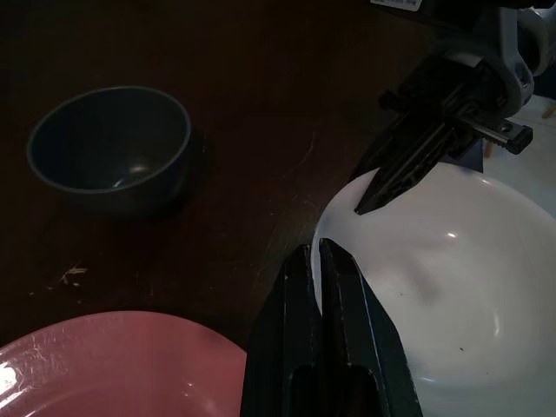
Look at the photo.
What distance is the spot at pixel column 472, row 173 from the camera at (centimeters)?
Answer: 18.0 centimeters
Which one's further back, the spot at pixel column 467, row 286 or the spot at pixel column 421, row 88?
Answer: the spot at pixel column 421, row 88
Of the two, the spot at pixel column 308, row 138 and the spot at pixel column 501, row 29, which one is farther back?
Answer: the spot at pixel column 308, row 138
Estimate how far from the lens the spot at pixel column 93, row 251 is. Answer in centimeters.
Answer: 26.1 centimeters
